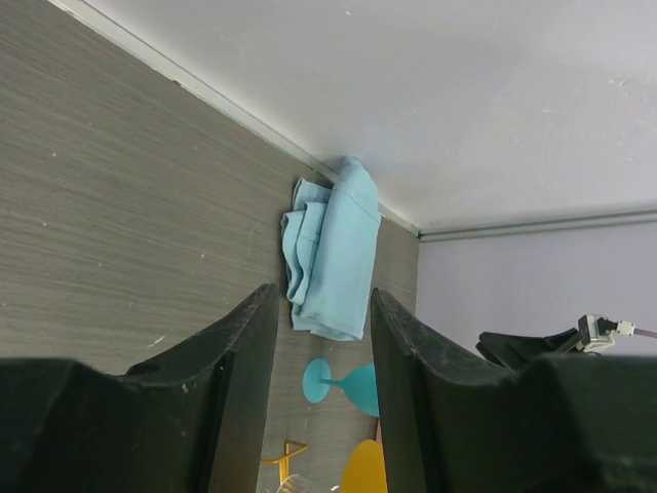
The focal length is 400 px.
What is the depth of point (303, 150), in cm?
73.2
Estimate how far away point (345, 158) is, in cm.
75.7
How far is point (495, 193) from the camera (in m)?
0.841
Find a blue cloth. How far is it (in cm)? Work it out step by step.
Pixel: (332, 226)
Opposite edges: (314, 333), (336, 184)
Size in pixels = sqrt((336 - 314)**2 + (333 - 184)**2) = 151 px
Physical size ~ 26.0 cm
Depth = focal length * physical size / size in pixels = 400 * 26.0 / 151 = 68.9 cm
